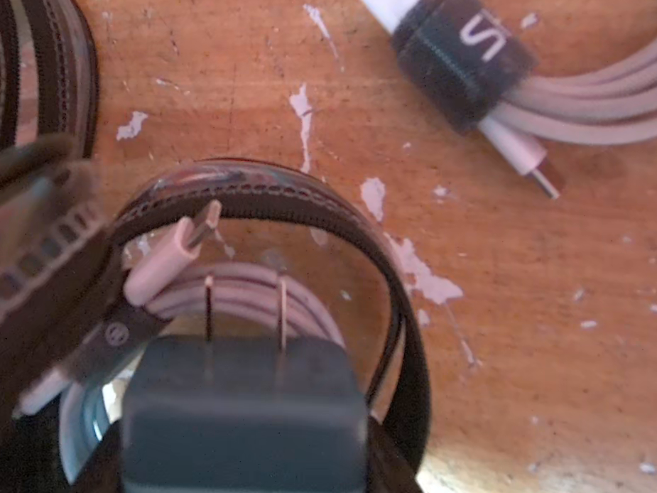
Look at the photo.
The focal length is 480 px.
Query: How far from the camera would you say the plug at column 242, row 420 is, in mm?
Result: 74
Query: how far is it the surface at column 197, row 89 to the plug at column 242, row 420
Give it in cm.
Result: 8.7
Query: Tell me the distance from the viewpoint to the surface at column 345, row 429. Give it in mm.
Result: 77
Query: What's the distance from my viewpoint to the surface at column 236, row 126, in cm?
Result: 12.6
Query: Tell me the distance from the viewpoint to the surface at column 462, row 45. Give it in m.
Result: 0.095
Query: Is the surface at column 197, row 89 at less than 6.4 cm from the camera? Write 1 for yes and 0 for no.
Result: 0
